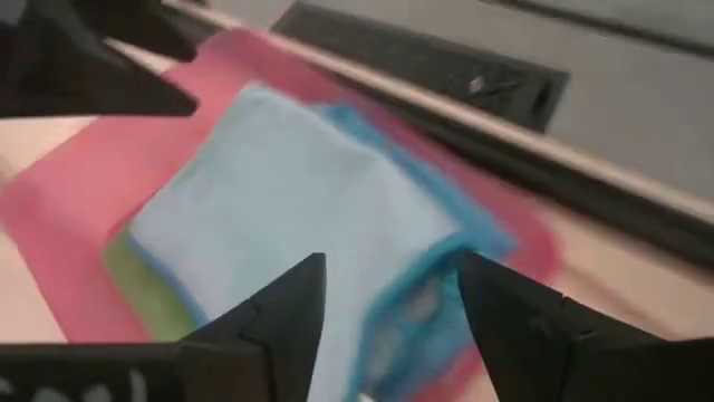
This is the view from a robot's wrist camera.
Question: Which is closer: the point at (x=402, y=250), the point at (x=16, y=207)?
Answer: The point at (x=402, y=250).

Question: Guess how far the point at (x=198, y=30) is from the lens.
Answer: About 0.359 metres.

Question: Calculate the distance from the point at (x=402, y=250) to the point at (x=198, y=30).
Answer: About 0.322 metres.

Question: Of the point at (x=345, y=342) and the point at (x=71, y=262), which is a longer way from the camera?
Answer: The point at (x=71, y=262).

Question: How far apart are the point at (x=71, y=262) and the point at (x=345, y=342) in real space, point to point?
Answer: About 0.217 metres.

